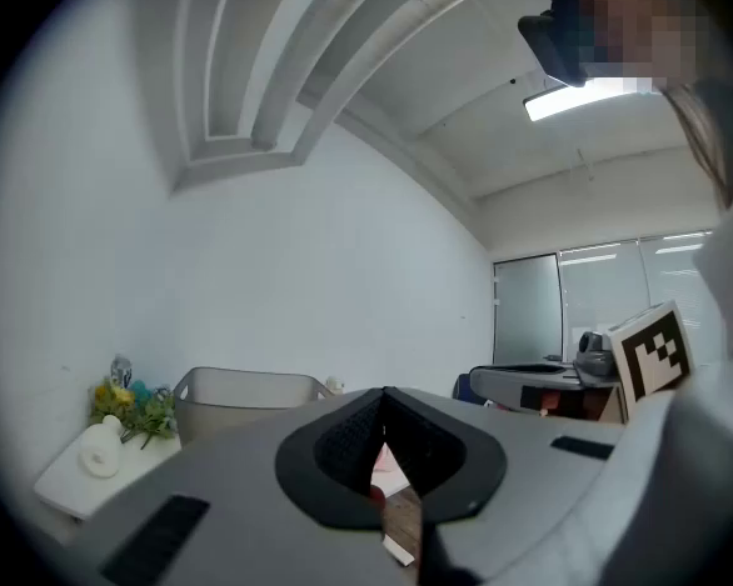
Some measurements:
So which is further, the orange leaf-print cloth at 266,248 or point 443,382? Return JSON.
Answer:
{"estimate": null}
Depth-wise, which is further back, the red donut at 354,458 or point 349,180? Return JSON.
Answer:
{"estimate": null}
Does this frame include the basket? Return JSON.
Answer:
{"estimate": true}
